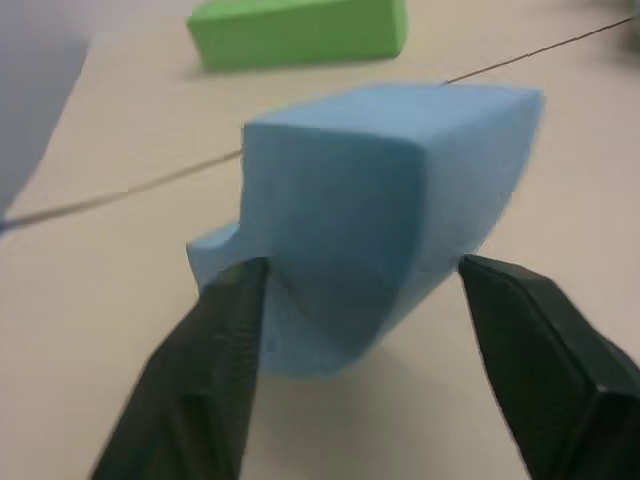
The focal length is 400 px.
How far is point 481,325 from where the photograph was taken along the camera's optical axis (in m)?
0.086

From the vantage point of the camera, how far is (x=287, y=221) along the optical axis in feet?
0.298

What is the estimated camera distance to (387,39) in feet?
0.988

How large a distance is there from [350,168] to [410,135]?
13 mm

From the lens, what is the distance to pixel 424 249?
3.08 inches

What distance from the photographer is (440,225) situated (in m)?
0.081

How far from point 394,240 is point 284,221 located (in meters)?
0.028

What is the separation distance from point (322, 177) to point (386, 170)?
0.014m

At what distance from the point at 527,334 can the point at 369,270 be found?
0.031 m

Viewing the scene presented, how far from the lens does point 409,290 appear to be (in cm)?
8.4

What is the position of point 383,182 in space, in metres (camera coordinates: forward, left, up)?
(0.071, -0.011, 0.011)

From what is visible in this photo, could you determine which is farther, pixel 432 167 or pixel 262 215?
pixel 262 215

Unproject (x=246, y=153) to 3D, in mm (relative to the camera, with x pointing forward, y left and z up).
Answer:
(97, 18, 22)

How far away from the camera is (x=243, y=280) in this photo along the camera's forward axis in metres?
0.083

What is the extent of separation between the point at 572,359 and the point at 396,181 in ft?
0.131

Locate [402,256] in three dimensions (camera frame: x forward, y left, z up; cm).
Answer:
(7.7, -1.6, -0.3)

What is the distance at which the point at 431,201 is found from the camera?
73 millimetres

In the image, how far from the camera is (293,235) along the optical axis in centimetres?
9.1
